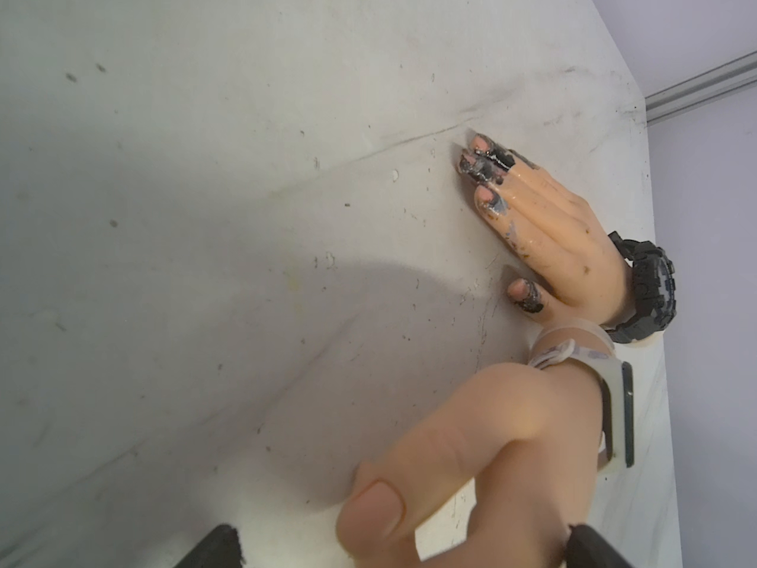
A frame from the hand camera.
### A stop to keep the black watch located at (x=648, y=291) from being dragged toward the gripper should go on which side of the black watch located at (x=648, y=291), left or right, in the camera's view? Format: JSON
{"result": "left"}

### Would the test x > width / 2 evaluate to true for the black watch located at (x=648, y=291)? Format: JSON
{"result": "yes"}

### Should a planner that only sees the left half of the picture be able to grasp the white-and-grey watch located at (x=617, y=414)? Format: JSON
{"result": "no"}

### Does hugging the left side of the frame give more or less clearance from the white-and-grey watch located at (x=617, y=414) than hugging the right side? Format: JSON
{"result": "more"}

